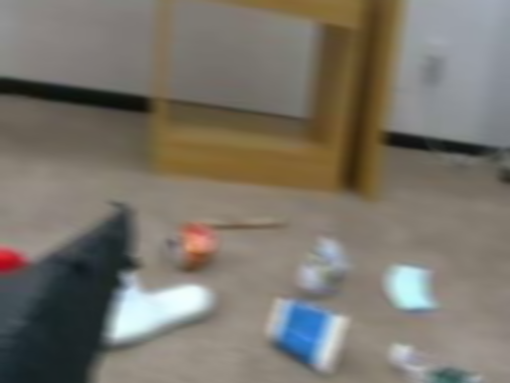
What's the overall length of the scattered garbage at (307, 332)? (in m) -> 0.123 m
